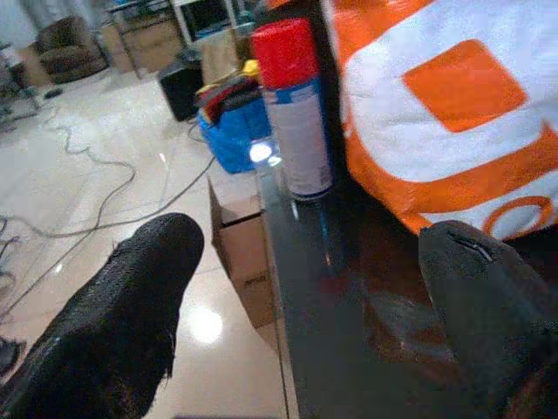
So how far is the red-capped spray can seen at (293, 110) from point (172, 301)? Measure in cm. Taking depth into account, the red-capped spray can seen at (293, 110) and point (172, 301) are 31.9 centimetres apart.
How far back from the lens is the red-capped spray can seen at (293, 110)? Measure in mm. The estimated depth of the red-capped spray can seen at (293, 110) from the camera is 372 millimetres.
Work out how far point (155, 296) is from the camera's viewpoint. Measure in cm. Point (155, 296) is at a depth of 7.3 centimetres.
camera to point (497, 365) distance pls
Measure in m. Looking through the camera, point (497, 365) is about 0.066 metres away.
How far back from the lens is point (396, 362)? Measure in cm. The camera is separated from point (396, 362) by 27.3 centimetres.
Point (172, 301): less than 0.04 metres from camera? no
